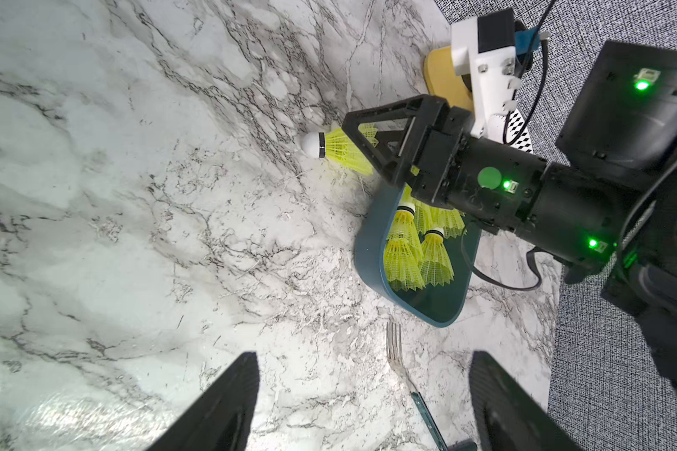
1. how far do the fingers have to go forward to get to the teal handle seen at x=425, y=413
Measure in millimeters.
The forward offset of the teal handle seen at x=425, y=413 from the gripper's fingertips along the approach axis is 167mm.
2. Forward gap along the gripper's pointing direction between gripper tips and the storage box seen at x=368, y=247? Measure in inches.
In the pointing direction, the distance still to close between the jaws and the storage box seen at x=368, y=247 is 7.8in.
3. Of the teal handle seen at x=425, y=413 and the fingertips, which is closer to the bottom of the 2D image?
The teal handle seen at x=425, y=413 is closer to the bottom edge than the fingertips.
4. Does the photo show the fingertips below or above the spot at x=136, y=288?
The fingertips appear below the spot at x=136, y=288 in the photo.
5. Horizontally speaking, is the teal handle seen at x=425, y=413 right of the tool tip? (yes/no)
Yes.
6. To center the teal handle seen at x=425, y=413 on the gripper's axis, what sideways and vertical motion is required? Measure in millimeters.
The sideways and vertical offset from the gripper's axis to the teal handle seen at x=425, y=413 is 92mm right and 334mm down.
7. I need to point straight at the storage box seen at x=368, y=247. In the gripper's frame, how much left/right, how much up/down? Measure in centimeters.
In gripper coordinates, pointing the fingers straight at the storage box seen at x=368, y=247 calls for a shift of 1.1cm right and 9.5cm down.
